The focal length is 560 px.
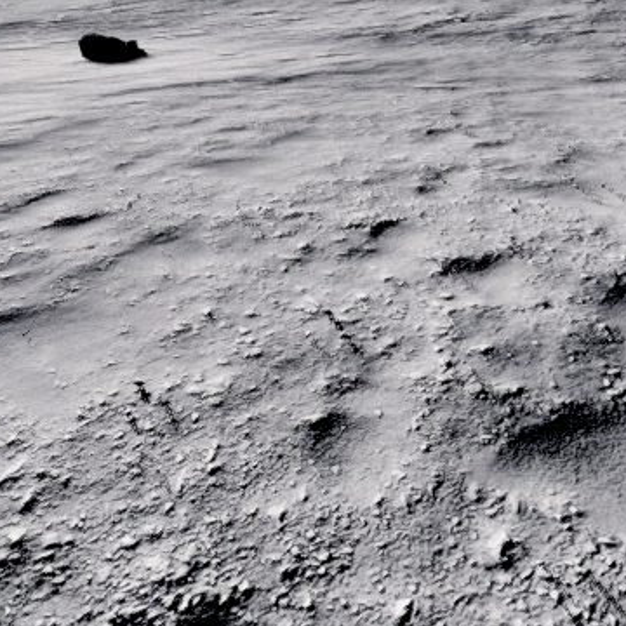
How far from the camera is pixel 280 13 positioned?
27.0 metres

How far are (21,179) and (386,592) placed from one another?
6.97 meters

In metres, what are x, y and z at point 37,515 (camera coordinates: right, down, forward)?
(-1.41, 1.03, 2.78)

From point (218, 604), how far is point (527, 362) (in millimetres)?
2441

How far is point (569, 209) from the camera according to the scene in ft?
19.5

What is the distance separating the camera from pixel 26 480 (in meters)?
2.96

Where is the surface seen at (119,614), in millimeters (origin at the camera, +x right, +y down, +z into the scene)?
(-837, 1293, 2370)

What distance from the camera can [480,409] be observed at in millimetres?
3383

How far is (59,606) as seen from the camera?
7.87 feet

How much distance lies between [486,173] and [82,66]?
14593mm

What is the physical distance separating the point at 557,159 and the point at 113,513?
714cm

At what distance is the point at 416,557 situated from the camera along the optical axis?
259 centimetres

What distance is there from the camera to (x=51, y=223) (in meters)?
5.88

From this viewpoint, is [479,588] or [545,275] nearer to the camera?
[479,588]

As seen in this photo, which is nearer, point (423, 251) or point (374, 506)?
point (374, 506)

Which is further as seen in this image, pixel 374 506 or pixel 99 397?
pixel 99 397

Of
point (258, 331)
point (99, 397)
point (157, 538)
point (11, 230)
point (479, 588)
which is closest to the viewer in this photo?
point (479, 588)

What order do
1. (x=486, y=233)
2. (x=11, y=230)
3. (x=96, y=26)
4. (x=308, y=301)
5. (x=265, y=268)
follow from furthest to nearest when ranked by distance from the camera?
(x=96, y=26)
(x=11, y=230)
(x=486, y=233)
(x=265, y=268)
(x=308, y=301)

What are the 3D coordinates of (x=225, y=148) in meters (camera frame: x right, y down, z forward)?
(-1.33, -2.46, 8.23)

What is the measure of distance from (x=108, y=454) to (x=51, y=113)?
32.3ft

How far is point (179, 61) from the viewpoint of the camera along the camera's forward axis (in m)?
17.0

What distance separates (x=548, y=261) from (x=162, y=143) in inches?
243

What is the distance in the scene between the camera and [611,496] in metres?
2.87
